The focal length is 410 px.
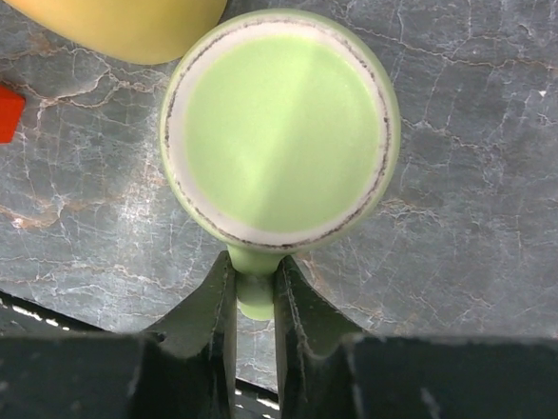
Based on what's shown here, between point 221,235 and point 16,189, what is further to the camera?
point 16,189

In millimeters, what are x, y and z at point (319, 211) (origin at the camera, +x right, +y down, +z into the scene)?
(10, 1, 103)

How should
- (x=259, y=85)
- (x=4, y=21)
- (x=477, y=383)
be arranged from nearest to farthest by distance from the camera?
(x=477, y=383), (x=259, y=85), (x=4, y=21)

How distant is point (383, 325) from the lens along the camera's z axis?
0.716 feet

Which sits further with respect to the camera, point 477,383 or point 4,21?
point 4,21

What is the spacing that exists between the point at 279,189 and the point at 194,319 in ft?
0.122

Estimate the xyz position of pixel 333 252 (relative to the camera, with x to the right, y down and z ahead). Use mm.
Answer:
(27, 22, 211)

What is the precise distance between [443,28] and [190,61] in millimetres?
140

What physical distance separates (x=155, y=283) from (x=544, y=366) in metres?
0.206

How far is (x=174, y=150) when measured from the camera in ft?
0.328

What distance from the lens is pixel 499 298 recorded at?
213 millimetres

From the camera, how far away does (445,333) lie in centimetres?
22.3

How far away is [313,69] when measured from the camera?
0.316 feet

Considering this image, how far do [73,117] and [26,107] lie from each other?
25mm

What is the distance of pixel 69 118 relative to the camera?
0.202 m

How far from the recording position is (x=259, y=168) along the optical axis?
10.1 cm

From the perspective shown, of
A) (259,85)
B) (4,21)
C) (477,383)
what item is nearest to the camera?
(477,383)

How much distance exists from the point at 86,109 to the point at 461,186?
18.8 cm

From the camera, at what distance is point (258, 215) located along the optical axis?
103 mm

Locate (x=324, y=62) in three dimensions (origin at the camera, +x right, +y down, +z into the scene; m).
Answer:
(0.010, -0.034, 0.096)

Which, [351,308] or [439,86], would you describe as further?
[351,308]

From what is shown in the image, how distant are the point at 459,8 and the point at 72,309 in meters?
0.246

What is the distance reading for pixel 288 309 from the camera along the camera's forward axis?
0.301ft
